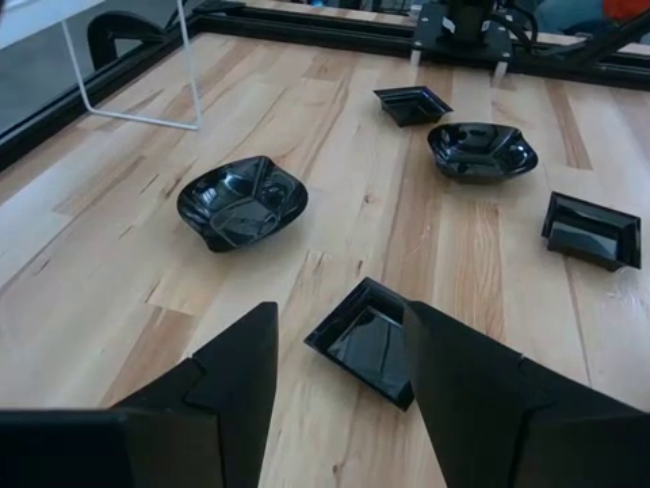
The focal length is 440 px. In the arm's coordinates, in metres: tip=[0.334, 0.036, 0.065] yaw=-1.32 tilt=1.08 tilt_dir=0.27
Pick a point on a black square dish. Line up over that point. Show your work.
Black square dish: at (413, 103)
Spot straight below the gripper: (339, 467)
Error right in the image ~ 0.098 m
Error up in the image ~ 0.355 m
Image right, in the arm's axes = (cos(yaw), sin(yaw)) = (cos(-1.32), sin(-1.32)) = (0.248, -0.969)
Image up, in the arm's axes = (-sin(yaw), cos(yaw)) = (0.969, 0.248)
Move = error right * image right + error up * image up = 0.098 * (0.248, -0.969) + 0.355 * (0.969, 0.248) = (0.368, -0.007) m
Target = tip + move = (0.334, 0.036) + (0.368, -0.007) = (0.702, 0.029) m
Distance to move = sqrt(0.368**2 + (-0.007)**2) = 0.368 m
Lined up already (within 0.02 m)? 0.368 >= 0.02, so no
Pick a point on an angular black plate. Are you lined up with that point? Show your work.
Angular black plate: at (591, 232)
Spot straight below the gripper: (339, 467)
Error right in the image ~ 0.193 m
Error up in the image ~ 0.161 m
Image right, in the arm's axes = (cos(yaw), sin(yaw)) = (cos(-1.32), sin(-1.32)) = (0.248, -0.969)
Image up, in the arm's axes = (-sin(yaw), cos(yaw)) = (0.969, 0.248)
Move = error right * image right + error up * image up = 0.193 * (0.248, -0.969) + 0.161 * (0.969, 0.248) = (0.204, -0.147) m
Target = tip + move = (0.334, 0.036) + (0.204, -0.147) = (0.538, -0.111) m
Distance to move = sqrt(0.204**2 + (-0.147)**2) = 0.251 m
Lined up (within 0.02 m)? 0.251 >= 0.02, so no
